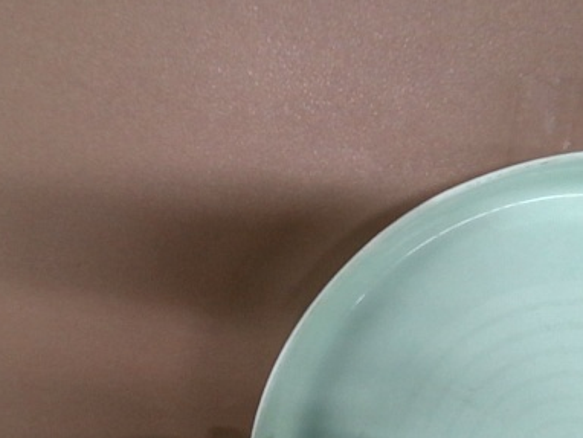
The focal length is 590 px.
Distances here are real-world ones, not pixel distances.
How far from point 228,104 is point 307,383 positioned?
0.08 meters

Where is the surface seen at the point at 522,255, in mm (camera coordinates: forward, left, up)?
(155, -60, -10)

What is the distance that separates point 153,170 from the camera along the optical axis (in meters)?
0.16

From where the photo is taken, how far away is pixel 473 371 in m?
0.16

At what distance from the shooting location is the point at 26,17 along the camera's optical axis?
158 millimetres

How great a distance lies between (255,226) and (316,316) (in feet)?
0.10

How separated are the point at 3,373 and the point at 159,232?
6.3cm

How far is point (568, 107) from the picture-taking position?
0.16 metres

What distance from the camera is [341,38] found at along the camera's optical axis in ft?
0.52

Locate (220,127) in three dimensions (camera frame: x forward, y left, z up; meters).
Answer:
(0.160, 0.019, 0.024)

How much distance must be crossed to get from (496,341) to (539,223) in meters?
0.03

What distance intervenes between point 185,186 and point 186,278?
2.5 centimetres

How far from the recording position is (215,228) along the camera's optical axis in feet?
0.54

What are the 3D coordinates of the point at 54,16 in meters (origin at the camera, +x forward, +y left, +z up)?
(0.158, 0.062, 0.053)

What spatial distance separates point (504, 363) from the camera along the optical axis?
159 mm

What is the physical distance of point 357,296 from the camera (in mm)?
156

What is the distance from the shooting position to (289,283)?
16.4cm

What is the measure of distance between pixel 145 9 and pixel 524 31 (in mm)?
98
